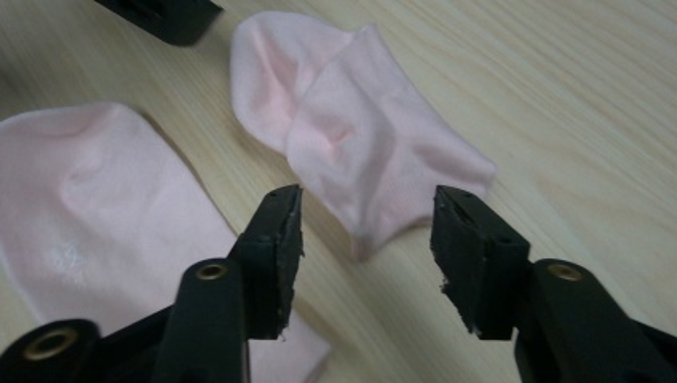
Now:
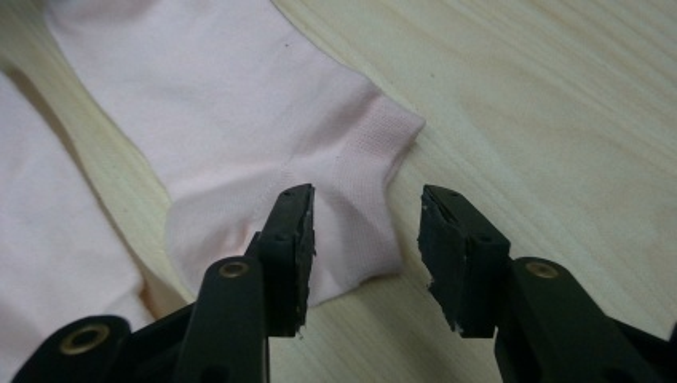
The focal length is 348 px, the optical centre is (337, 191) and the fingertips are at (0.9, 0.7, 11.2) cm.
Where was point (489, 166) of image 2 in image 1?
[559, 234]
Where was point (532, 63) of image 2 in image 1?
[592, 153]
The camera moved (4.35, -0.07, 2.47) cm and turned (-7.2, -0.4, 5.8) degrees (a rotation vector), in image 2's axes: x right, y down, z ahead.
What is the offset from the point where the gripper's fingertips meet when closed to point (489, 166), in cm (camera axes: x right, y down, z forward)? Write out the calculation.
Match in image 1: (559, 234)
Lens distortion: small
Corrected for the turn = (559, 234) rotated by (7.2, 0.4, -5.8) degrees = (563, 167)
Parallax in x = 563 - 489 = 74 px
Pixels from centre = 563 - 337 = 226 px
Depth = (focal length * move right - pixels from centre * move ahead) / parallax = (348 * 4.35 - 226 * 2.47) / 74 = (1513.8 - 558.22) / 74 = 955.58 / 74 = 12.9 cm
Right of the camera = (x - centre x) * depth / focal length = (489 - 337) * 12.9 / 348 = 5.6 cm
Down from the camera = (y - centre y) * depth / focal length = (166 - 191) * 12.9 / 348 = -0.9 cm
Offset = (right, down, depth) - fingertips = (5.6, -0.9, 12.9) - (0.9, 0.7, 11.2) = (4.7, -1.6, 1.7) cm
Between the fingers? no
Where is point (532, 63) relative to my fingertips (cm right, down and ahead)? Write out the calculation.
Match in image 1: (592, 153)
Lens distortion: small
Corrected for the turn = (592, 153) rotated by (7.2, 0.4, -5.8) degrees = (595, 81)
Parallax in x = 595 - 532 = 63 px
Pixels from centre = 595 - 337 = 258 px
Depth = (focal length * move right - pixels from centre * move ahead) / parallax = (348 * 4.35 - 258 * 2.47) / 63 = (1513.8 - 637.26) / 63 = 876.54 / 63 = 13.9 cm
Right of the camera = (x - centre x) * depth / focal length = (532 - 337) * 13.9 / 348 = 7.8 cm
Down from the camera = (y - centre y) * depth / focal length = (63 - 191) * 13.9 / 348 = -5.1 cm
Offset = (right, down, depth) - fingertips = (7.8, -5.1, 13.9) - (0.9, 0.7, 11.2) = (6.9, -5.8, 2.7) cm
Between the fingers? no
